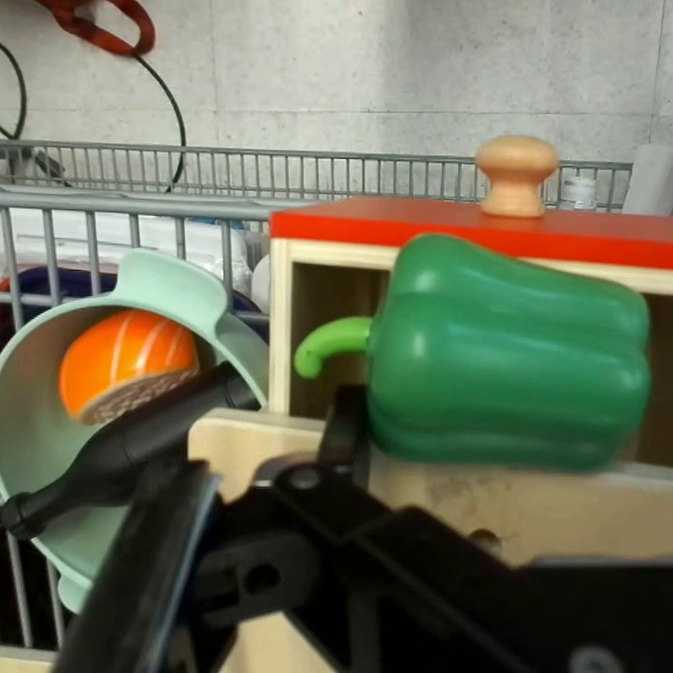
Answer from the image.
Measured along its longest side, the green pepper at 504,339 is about 0.073 meters.
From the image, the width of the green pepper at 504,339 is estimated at 0.045 meters.
